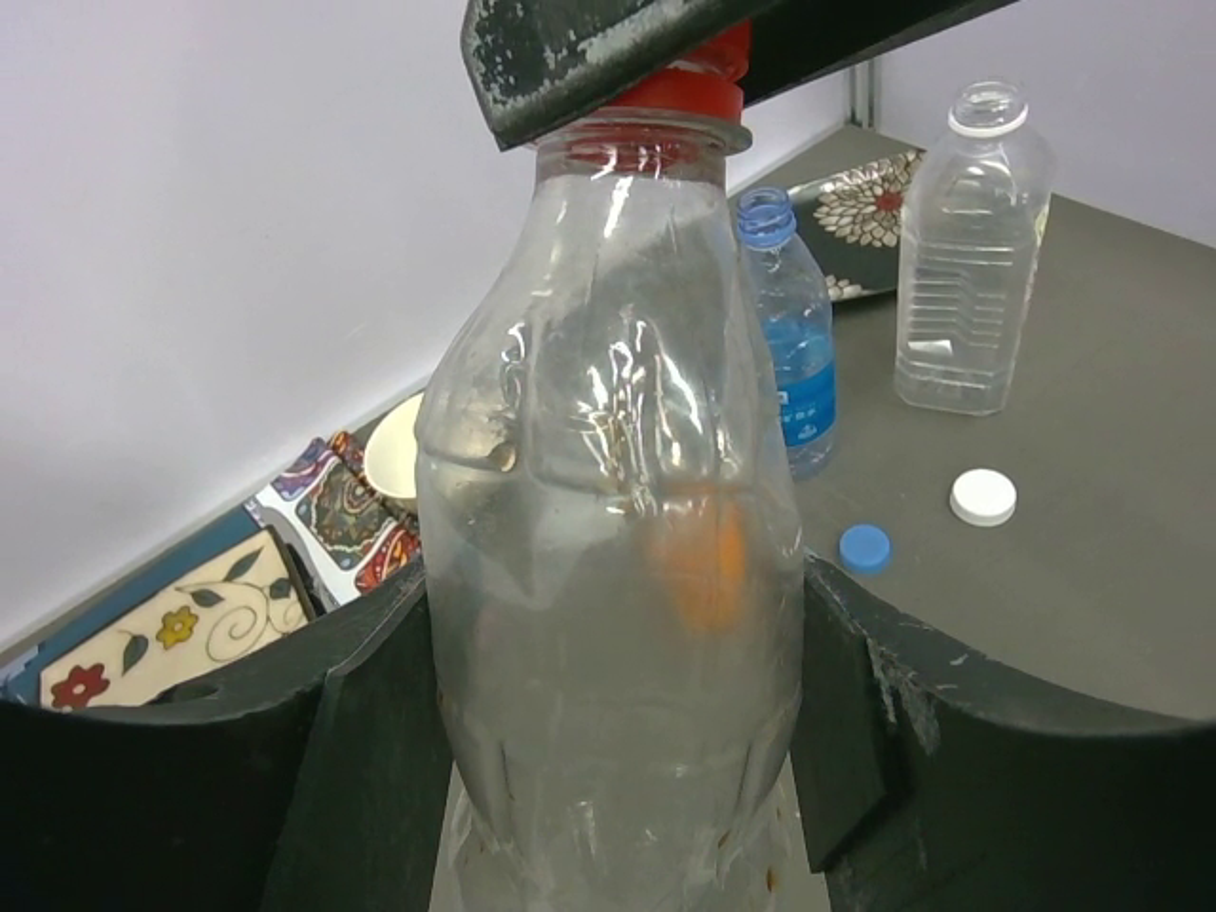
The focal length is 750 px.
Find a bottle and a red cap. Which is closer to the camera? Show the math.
Bottle: at (977, 200), depth ~ 43.1 cm
Red cap: at (703, 90), depth ~ 9.4 cm
Depths: 9.4 < 43.1
Closer to the camera: red cap
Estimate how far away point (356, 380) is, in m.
0.724
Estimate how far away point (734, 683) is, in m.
0.100
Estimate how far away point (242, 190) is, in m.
0.584
